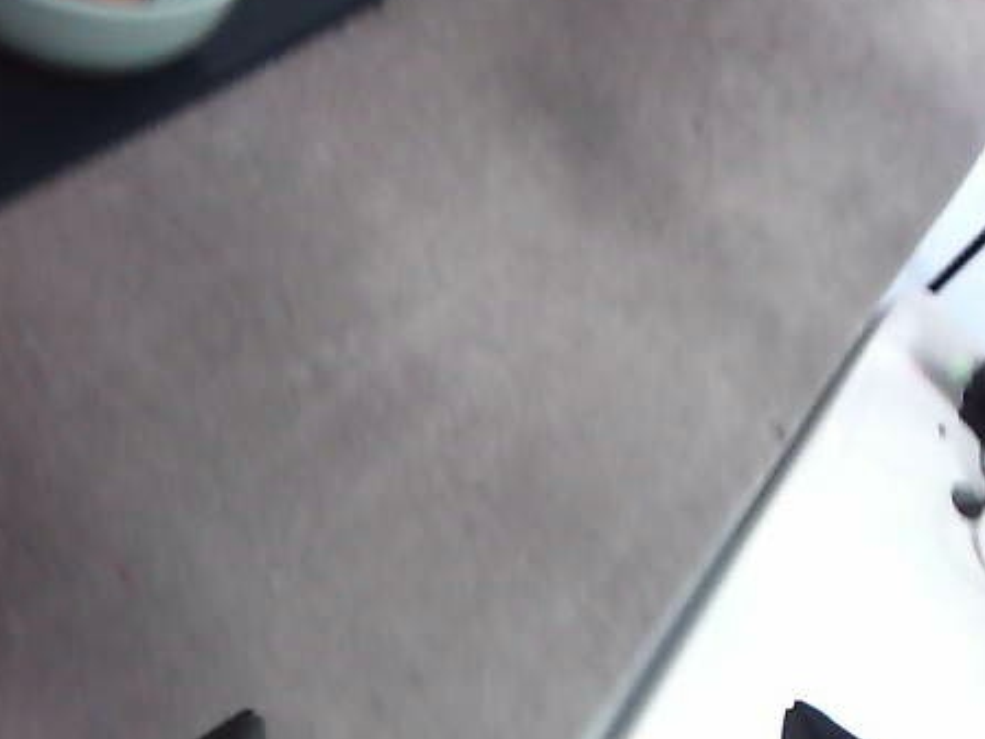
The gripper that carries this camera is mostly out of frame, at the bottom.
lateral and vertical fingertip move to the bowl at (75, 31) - left: 13.3 cm, up: 9.6 cm
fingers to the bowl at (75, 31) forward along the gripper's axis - 21.8 cm
